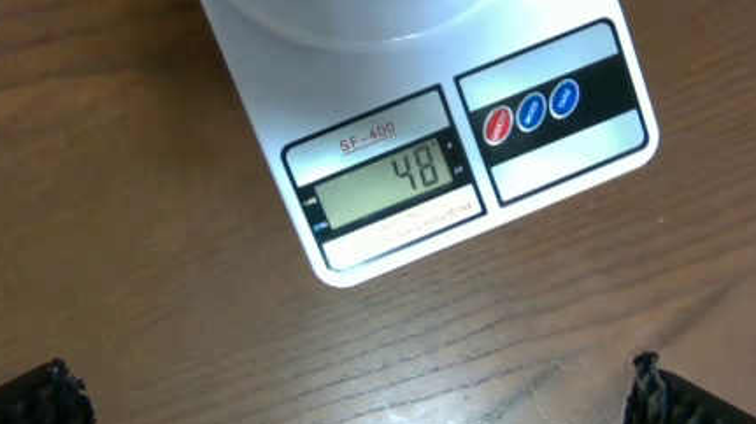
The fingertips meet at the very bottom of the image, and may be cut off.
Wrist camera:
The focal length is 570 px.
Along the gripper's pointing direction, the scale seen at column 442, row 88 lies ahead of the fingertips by 148 millimeters.
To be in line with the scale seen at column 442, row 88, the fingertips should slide 33 millimeters right.
